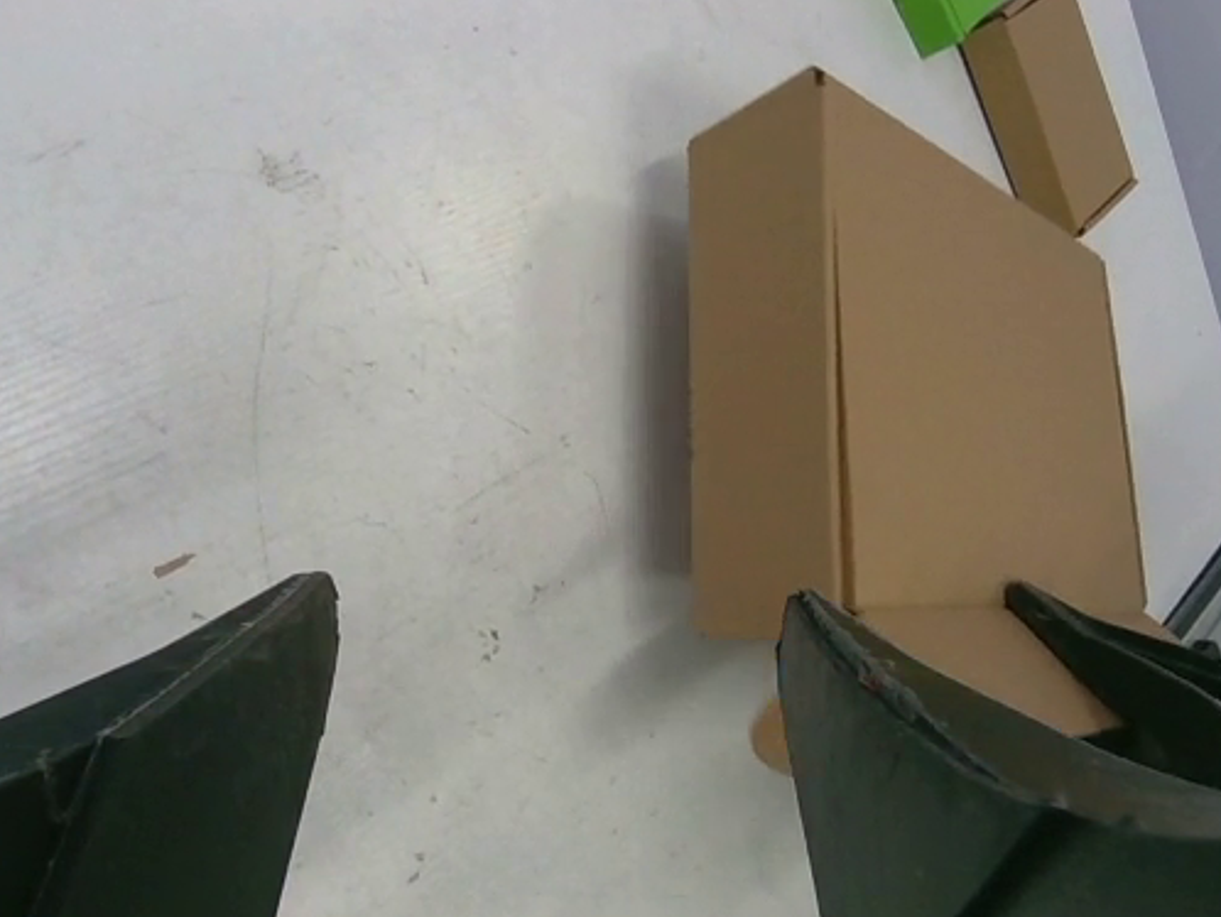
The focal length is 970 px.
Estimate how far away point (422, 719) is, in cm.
32.9
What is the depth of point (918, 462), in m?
0.323
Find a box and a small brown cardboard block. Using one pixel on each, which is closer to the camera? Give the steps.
Box: at (1028, 55), depth ≈ 51.8 cm
Small brown cardboard block: at (910, 415), depth ≈ 32.3 cm
Compare the depths: 32.3 < 51.8
Answer: small brown cardboard block
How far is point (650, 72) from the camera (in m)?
0.401
